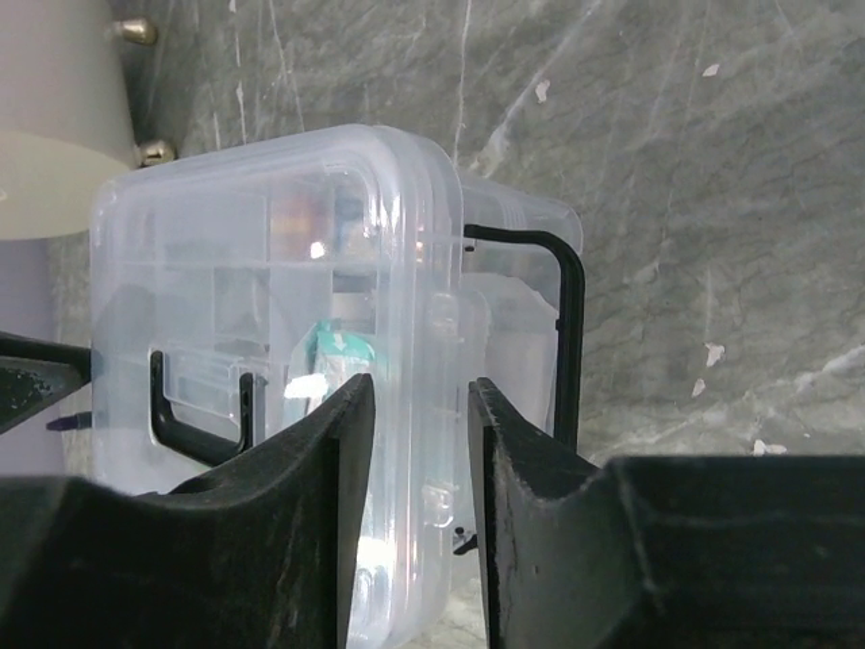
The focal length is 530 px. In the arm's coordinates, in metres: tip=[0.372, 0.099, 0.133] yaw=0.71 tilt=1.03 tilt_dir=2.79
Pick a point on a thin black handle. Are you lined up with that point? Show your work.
Thin black handle: pixel (199, 445)
Spot straight below the gripper: (606, 349)
Gap right in the image ≈ -0.139 m
Gap up in the image ≈ -0.044 m
Image right, in the arm's axes = (cos(yaw), sin(yaw)) = (cos(0.71), sin(0.71)) = (0.758, 0.652)
Image up, in the arm's axes = (-sin(yaw), cos(yaw)) = (-0.652, 0.758)
Move = gap right · image right + gap up · image up = -0.139 · (0.758, 0.652) + (-0.044) · (-0.652, 0.758) = (-0.077, -0.124) m
New position = tip + move = (0.372, 0.099) + (-0.077, -0.124) = (0.295, -0.025) m
Length of the move = √((-0.077)² + (-0.124)²) = 0.146 m
Lined up (within 0.02 m)? 0.146 ≥ 0.02, so no
